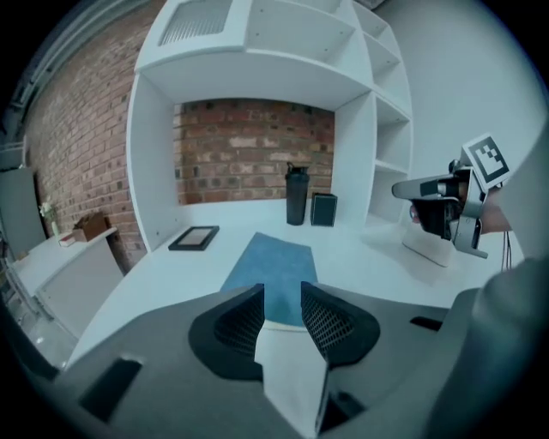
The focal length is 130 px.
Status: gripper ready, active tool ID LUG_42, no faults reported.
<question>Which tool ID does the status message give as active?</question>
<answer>The active tool ID is LUG_42.</answer>
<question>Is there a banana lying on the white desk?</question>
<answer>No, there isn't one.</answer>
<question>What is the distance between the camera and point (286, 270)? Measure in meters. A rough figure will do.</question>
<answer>0.26</answer>
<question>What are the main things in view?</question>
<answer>A white desk with shelves, a blue cloth, a dark bottle, a small dark box, a dark-framed flat item, brickwork and gripper jaws are in view.</answer>
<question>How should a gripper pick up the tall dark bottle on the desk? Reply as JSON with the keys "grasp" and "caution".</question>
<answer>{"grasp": "close the jaws around the sides of the body", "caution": "keep it upright in case it holds liquid"}</answer>
